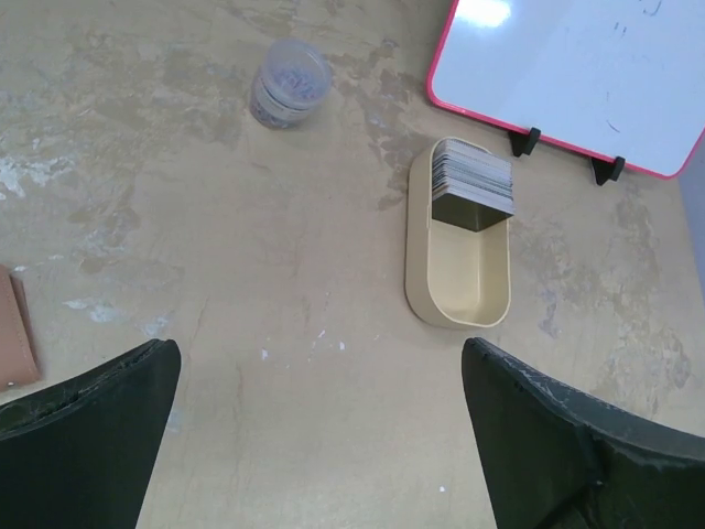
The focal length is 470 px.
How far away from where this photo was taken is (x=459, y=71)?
50.6cm

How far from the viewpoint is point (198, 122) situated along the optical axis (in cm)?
39.7

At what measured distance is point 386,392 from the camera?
0.426m

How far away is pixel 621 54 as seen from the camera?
552 mm

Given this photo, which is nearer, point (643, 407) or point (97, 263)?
point (97, 263)

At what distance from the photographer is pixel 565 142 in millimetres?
584

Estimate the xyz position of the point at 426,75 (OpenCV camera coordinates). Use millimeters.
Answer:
(79, -202, 509)

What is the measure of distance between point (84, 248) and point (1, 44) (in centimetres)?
16.2

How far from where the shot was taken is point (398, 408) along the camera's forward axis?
429mm

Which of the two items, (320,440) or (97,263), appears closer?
(97,263)

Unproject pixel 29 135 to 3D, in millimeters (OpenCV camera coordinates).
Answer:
(-233, -93, 334)

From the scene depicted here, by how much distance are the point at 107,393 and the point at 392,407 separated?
35.3cm

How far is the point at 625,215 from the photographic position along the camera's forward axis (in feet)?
2.184

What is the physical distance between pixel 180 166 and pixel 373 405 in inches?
10.25

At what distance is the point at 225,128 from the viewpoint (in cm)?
40.7

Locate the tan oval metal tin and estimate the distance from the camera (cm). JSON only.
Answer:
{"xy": [458, 298], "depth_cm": 48.6}

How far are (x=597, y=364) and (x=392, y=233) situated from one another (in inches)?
12.34

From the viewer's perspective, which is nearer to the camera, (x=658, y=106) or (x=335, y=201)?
(x=335, y=201)
